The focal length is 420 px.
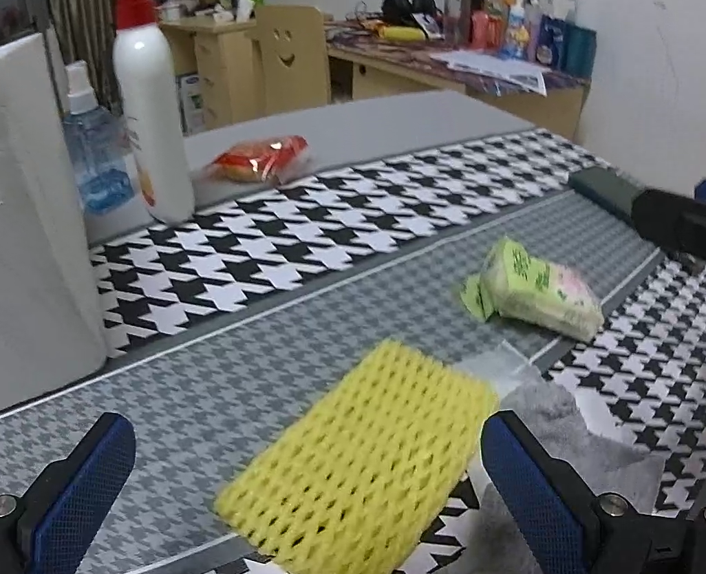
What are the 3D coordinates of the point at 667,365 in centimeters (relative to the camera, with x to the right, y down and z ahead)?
(20.1, 4.8, 21.0)

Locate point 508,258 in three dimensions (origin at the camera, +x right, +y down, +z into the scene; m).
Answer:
(0.089, -0.016, 0.230)

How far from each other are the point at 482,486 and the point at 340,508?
6.1cm

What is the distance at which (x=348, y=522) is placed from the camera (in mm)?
133

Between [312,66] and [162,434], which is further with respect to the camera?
[312,66]

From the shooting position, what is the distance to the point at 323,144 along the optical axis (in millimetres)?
408

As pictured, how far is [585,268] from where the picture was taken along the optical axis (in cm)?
27.7

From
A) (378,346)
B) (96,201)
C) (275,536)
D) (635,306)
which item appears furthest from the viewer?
(96,201)

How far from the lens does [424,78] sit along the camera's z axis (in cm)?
73.4

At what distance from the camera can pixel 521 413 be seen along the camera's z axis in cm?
15.9

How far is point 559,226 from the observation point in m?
0.318

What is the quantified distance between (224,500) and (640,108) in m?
1.221

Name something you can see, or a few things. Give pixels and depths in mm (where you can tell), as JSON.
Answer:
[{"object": "red snack pack", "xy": [259, 157], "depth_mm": 331}, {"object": "white pump bottle", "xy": [148, 102], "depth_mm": 230}, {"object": "grey cloth", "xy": [494, 570], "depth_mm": 117}, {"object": "blue spray bottle", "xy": [93, 150], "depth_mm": 277}, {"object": "green tissue pack", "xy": [537, 288], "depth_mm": 221}, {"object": "yellow foam net sleeve", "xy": [358, 473]}]

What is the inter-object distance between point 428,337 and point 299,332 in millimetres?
68

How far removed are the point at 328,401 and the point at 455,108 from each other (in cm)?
48.8

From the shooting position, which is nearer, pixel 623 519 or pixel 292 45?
pixel 623 519

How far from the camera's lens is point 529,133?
1.583 ft

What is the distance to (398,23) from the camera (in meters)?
1.147
